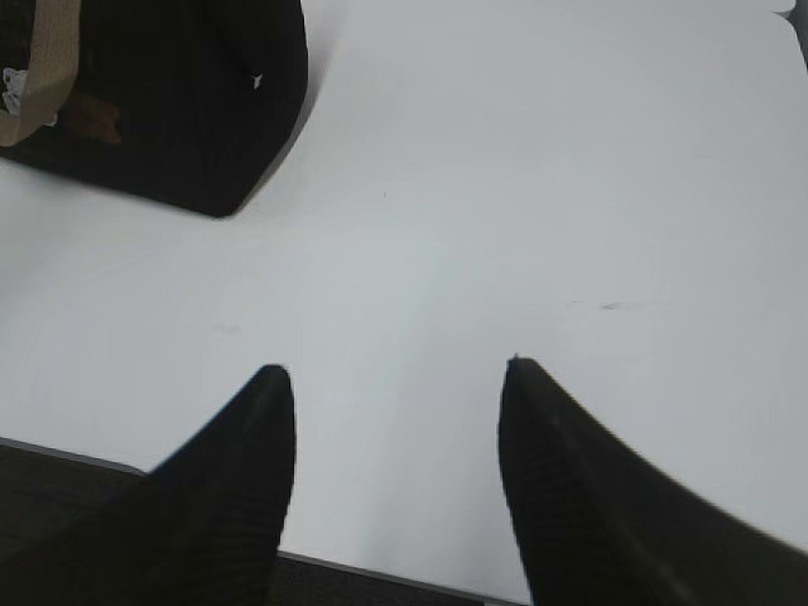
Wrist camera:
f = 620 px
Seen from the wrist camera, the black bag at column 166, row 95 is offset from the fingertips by 13.6 centimeters to the left.
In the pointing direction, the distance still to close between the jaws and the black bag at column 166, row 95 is 29.4 centimeters.
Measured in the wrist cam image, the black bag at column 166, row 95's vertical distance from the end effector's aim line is 1.9 centimeters up.
